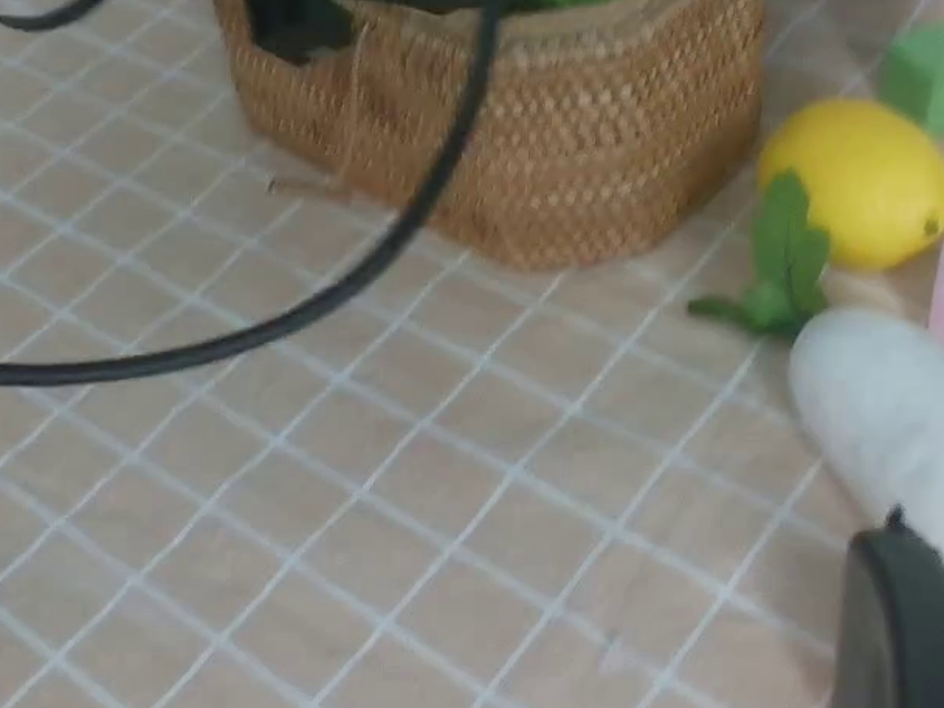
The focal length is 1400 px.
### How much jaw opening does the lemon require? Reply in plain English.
Somewhere near 3.0 inches.

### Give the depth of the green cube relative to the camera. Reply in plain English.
Roughly 25.0 inches from the viewpoint.

